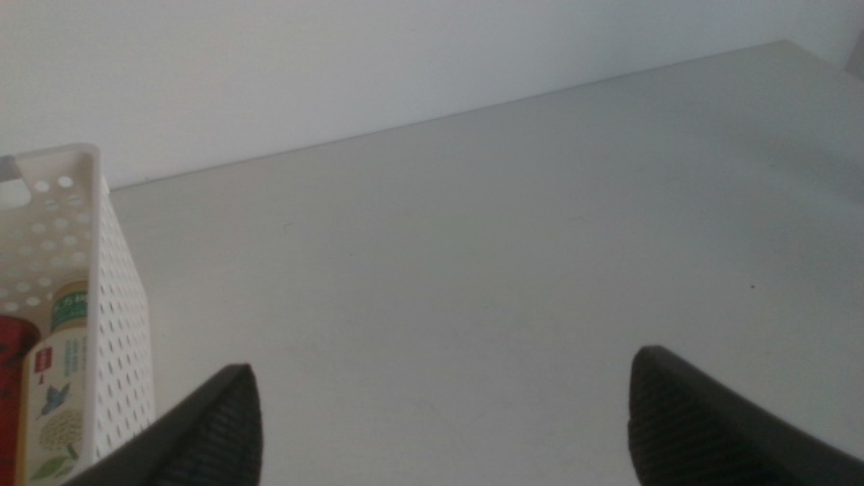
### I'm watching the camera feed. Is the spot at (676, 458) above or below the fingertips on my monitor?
Below

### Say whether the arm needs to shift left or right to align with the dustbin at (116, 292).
Left

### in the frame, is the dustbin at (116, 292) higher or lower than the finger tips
Higher

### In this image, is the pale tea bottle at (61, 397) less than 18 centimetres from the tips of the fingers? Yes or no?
No

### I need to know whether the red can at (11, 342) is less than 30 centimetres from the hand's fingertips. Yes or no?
No

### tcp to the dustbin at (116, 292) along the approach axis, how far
About 24.8 centimetres

